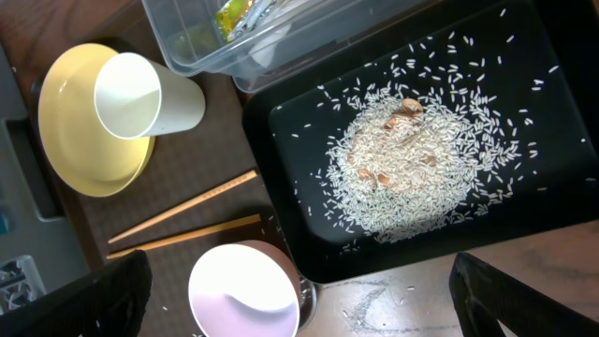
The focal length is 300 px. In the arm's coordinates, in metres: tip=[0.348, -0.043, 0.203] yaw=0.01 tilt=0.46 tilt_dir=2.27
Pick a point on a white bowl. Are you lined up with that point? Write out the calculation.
White bowl: at (244, 279)
Going straight down, the gripper lands at: (363, 186)
Gap right in the image ≈ -0.127 m
Gap up in the image ≈ -0.110 m
Image right, in the arm's axes = (cos(yaw), sin(yaw)) = (cos(0.01), sin(0.01)) = (1.000, 0.010)
Image up, in the arm's axes = (-sin(yaw), cos(yaw)) = (-0.010, 1.000)
Move = gap right × image right + gap up × image up = -0.127 × (1.000, 0.010) + (-0.110) × (-0.010, 1.000) = (-0.126, -0.111) m
Goal = tip + move = (0.348, -0.043) + (-0.126, -0.111) = (0.222, -0.154) m
Distance to move = √((-0.126)² + (-0.111)²) = 0.168 m
Lined up (within 0.02 m)? 0.168 ≥ 0.02, so no
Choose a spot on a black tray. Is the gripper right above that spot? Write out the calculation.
Black tray: at (554, 29)
Going straight down, the gripper lands at: (363, 186)
Gap right in the image ≈ 0.144 m
Gap up in the image ≈ 0.131 m
Image right, in the arm's axes = (cos(yaw), sin(yaw)) = (cos(0.01), sin(0.01)) = (1.000, 0.010)
Image up, in the arm's axes = (-sin(yaw), cos(yaw)) = (-0.010, 1.000)
Move = gap right × image right + gap up × image up = 0.144 × (1.000, 0.010) + 0.131 × (-0.010, 1.000) = (0.143, 0.132) m
Goal = tip + move = (0.348, -0.043) + (0.143, 0.132) = (0.491, 0.089) m
Distance to move = √(0.143² + 0.132²) = 0.195 m
Lined up (within 0.02 m)? 0.195 ≥ 0.02, so no
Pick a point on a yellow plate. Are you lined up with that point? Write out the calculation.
Yellow plate: at (98, 162)
Going straight down, the gripper lands at: (363, 186)
Gap right in the image ≈ -0.336 m
Gap up in the image ≈ 0.016 m
Image right, in the arm's axes = (cos(yaw), sin(yaw)) = (cos(0.01), sin(0.01)) = (1.000, 0.010)
Image up, in the arm's axes = (-sin(yaw), cos(yaw)) = (-0.010, 1.000)
Move = gap right × image right + gap up × image up = -0.336 × (1.000, 0.010) + 0.016 × (-0.010, 1.000) = (-0.336, 0.013) m
Goal = tip + move = (0.348, -0.043) + (-0.336, 0.013) = (0.012, -0.030) m
Distance to move = √((-0.336)² + 0.013²) = 0.336 m
Lined up (within 0.02 m)? 0.336 ≥ 0.02, so no
